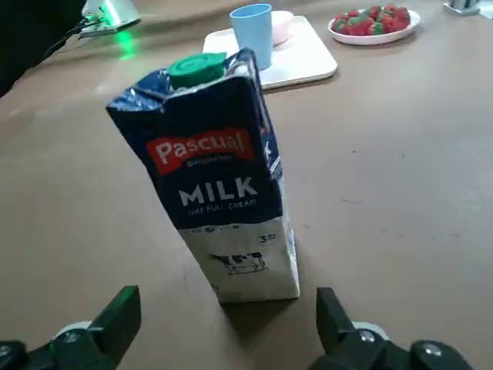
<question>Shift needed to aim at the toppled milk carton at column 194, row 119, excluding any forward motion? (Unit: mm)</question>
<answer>left: 16, then up: 87</answer>
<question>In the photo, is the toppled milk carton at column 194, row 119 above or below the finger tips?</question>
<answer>above</answer>
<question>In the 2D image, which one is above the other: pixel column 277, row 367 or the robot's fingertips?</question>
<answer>the robot's fingertips</answer>
